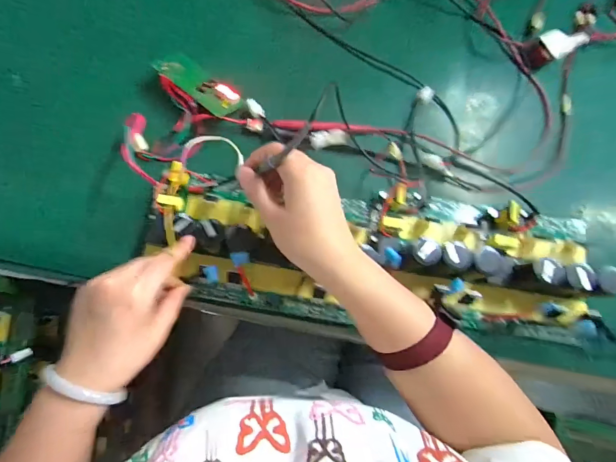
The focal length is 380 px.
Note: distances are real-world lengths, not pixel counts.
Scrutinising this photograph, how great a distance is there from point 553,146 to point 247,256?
0.382 metres

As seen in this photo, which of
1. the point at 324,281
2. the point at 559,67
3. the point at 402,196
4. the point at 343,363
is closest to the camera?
the point at 324,281

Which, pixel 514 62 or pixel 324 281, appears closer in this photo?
pixel 324 281

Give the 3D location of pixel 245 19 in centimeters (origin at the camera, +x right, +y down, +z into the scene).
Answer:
(-8.5, -28.4, 51.2)

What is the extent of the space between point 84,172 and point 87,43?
180mm

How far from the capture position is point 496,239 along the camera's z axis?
43.5 centimetres

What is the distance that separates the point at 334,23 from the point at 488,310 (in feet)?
1.324

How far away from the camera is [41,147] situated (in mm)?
434

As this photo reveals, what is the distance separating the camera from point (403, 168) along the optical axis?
1.475 feet

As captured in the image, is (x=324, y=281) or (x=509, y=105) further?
(x=509, y=105)

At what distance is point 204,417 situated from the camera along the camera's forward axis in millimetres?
309

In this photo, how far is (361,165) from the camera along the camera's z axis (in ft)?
1.533

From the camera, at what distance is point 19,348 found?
0.462 m

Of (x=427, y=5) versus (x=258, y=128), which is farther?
(x=427, y=5)

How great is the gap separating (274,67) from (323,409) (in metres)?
0.430

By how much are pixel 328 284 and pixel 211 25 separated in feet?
1.335

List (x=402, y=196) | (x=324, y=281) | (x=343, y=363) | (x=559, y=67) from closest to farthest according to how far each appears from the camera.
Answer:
(x=324, y=281) → (x=402, y=196) → (x=559, y=67) → (x=343, y=363)

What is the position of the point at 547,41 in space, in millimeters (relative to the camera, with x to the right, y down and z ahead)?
(284, -226, 483)

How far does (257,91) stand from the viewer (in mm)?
538

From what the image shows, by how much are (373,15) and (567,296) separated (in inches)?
16.56

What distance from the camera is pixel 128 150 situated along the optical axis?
0.383m

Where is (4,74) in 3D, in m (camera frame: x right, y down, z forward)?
(-0.372, -0.191, 0.442)

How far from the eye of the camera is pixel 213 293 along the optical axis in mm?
414
